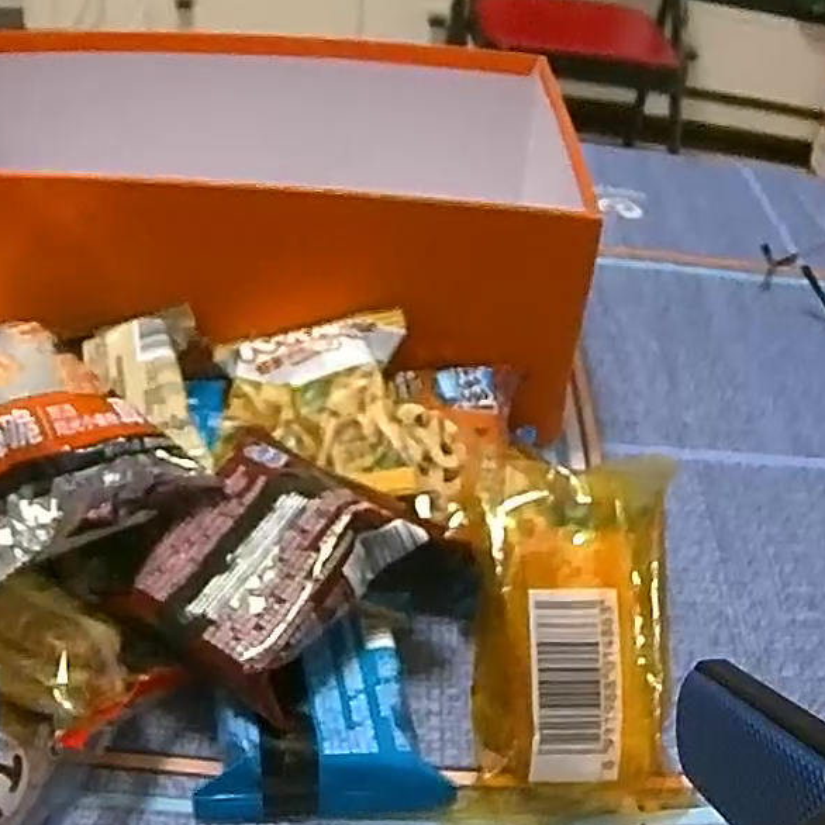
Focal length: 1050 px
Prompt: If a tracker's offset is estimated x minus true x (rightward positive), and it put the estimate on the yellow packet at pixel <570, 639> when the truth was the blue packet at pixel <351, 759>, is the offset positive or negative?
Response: positive

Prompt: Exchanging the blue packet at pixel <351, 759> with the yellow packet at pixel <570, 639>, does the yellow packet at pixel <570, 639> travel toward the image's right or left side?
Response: left

